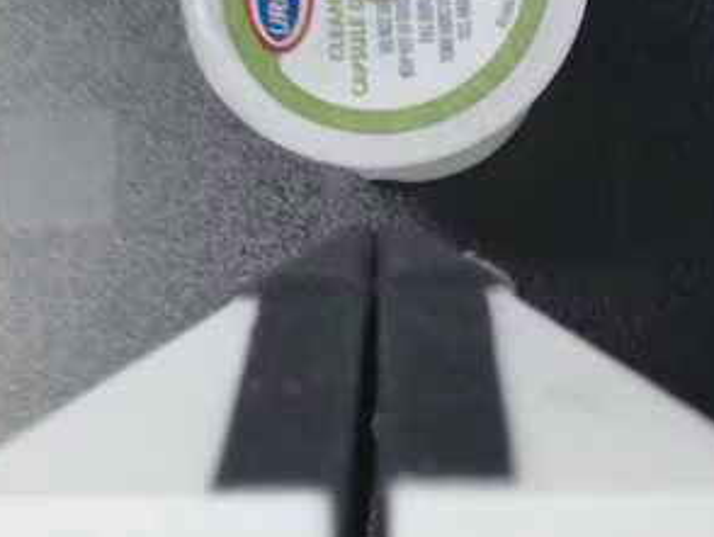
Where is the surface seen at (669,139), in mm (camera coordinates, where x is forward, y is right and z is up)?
(217, 44, 18)

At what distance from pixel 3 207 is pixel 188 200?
0.028m

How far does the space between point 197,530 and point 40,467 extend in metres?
0.010

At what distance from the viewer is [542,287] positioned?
0.706ft

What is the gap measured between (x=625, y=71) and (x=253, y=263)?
59mm

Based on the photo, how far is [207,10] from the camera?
193mm

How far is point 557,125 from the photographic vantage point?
22.0cm

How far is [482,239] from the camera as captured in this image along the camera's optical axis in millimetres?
218

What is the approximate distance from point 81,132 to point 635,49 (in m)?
0.082

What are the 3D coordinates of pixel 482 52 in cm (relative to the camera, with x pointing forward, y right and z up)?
(18.6, 1.5, 2.6)

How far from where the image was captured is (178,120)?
22.8 centimetres

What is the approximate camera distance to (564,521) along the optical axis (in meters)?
0.070

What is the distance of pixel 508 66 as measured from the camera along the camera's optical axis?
0.607 ft

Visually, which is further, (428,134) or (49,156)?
(49,156)

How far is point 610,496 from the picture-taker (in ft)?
0.234

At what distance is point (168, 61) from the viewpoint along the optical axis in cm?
23.0

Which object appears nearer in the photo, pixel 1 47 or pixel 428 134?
pixel 428 134

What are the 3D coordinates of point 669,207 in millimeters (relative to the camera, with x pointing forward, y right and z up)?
(215, 43, 8)

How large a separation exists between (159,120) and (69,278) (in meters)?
0.027
